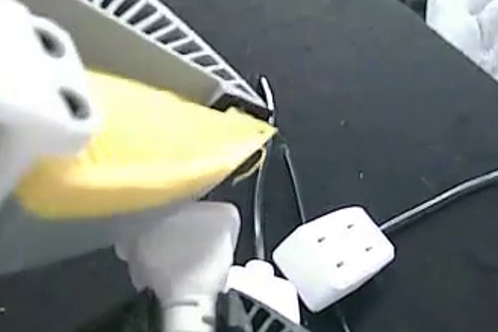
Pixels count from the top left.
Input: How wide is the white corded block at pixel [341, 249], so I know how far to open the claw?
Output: 1.2 inches.
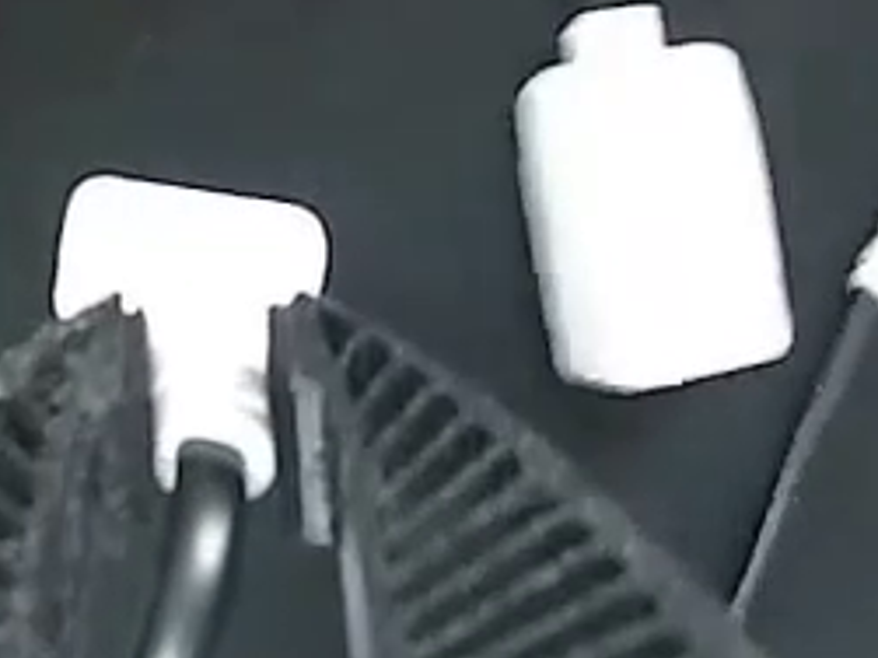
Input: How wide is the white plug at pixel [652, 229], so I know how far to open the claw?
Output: 1.5 inches.
